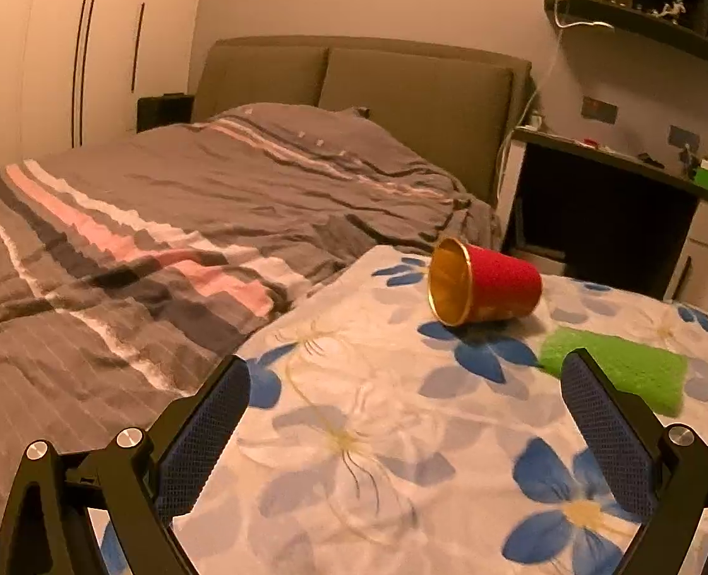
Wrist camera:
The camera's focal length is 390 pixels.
- the flowered cover at (384, 480) camera depth (cm): 18
- measured distance the grey striped duvet at (126, 241) to the red paper cup at (484, 287) (cm): 66
- which nearer the grey striped duvet at (126, 241) vs the red paper cup at (484, 287): red paper cup
- lens-to-surface at (285, 56) distance (cm): 172
- the flowered cover at (384, 480) to the surface at (576, 22) dist (cm): 184
- the surface at (425, 14) or the surface at (358, 357) farther away: surface at (425, 14)
- distance from camera to the surface at (149, 82) (cm): 205
- distance from the surface at (358, 357) to the surface at (285, 56) (cm): 194
